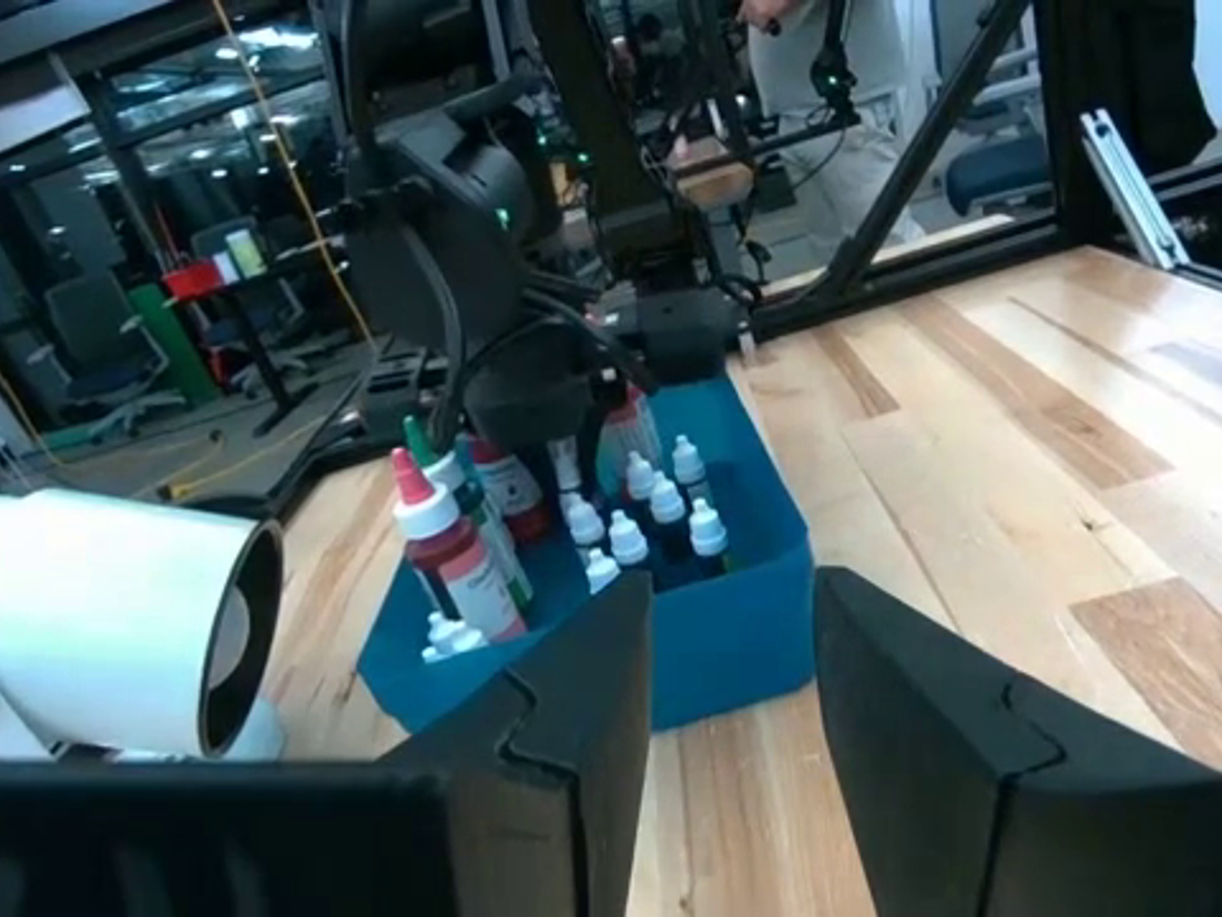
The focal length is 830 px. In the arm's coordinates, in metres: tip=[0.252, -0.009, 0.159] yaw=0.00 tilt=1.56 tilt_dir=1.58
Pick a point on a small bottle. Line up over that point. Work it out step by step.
Small bottle: pixel (688, 459)
Going straight down, the gripper lands: below the picture
Gap right in the picture ~ -0.027 m
Gap up in the picture ~ 0.333 m
Picture right, in the arm's axes = (cos(yaw), sin(yaw)) = (cos(0.00), sin(0.00)) = (1.000, 0.000)
Picture up, in the arm's axes = (-sin(yaw), cos(yaw)) = (0.000, 1.000)
Move = gap right * picture right + gap up * picture up = -0.027 * (1.000, 0.000) + 0.333 * (0.000, 1.000) = (-0.027, 0.333) m
New position = tip + move = (0.252, -0.009) + (-0.027, 0.333) = (0.225, 0.324) m
Length of the move = sqrt((-0.027)**2 + 0.333**2) = 0.334 m
Already lined up (within 0.02 m)? 0.334 >= 0.02, so no
